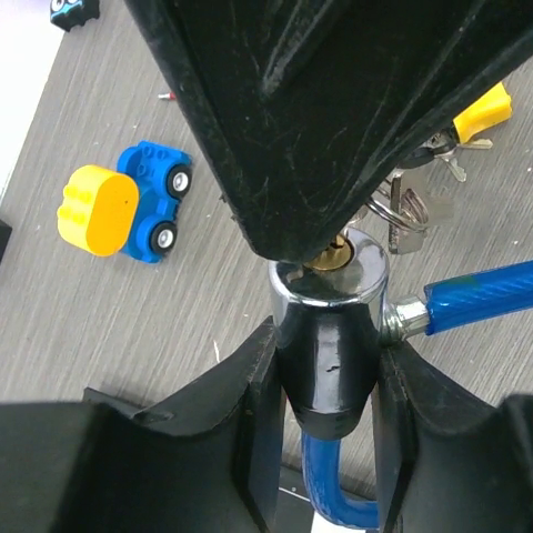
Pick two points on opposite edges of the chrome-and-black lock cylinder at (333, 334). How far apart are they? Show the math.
Real span ~ 2.3 cm
Endpoints: (276, 339), (379, 331)
Span in the image = sqrt((379 - 276)**2 + (339 - 331)**2) = 103 px
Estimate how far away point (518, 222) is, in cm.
29.1
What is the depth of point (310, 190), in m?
0.074
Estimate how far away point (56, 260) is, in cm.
46.6
